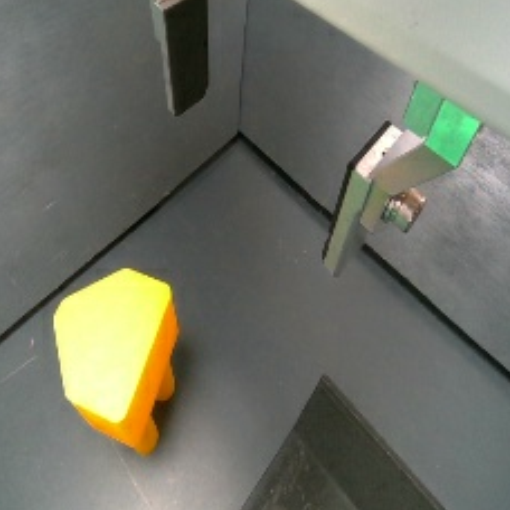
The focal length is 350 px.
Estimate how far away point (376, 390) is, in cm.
28.1
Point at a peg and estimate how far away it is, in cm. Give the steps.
Location: (115, 350)
Edges: (59, 362), (171, 362)
Span in the image = 171 - 59 = 112 px
Real span ≈ 6.5 cm
Depth = focal length · real span / span in the image = 350 · 6.5 / 112 = 20.3 cm
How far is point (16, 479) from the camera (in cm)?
25.0
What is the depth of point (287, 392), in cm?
28.0
